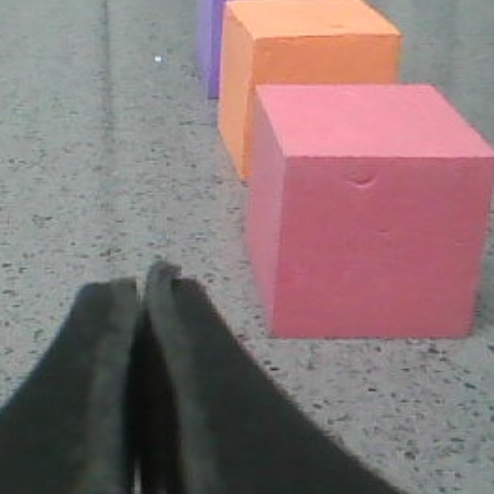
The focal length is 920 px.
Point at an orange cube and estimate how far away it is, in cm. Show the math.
Pixel: (296, 38)
Edges: (218, 101), (368, 5)
Size in the image = √((368 - 218)² + (101 - 5)²) = 178 px
Real size ≈ 7.5 cm
Depth = focal length · real size / size in the image = 920 · 7.5 / 178 = 38.8 cm
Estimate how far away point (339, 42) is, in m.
0.35
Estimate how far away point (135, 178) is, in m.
0.38
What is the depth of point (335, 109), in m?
0.28
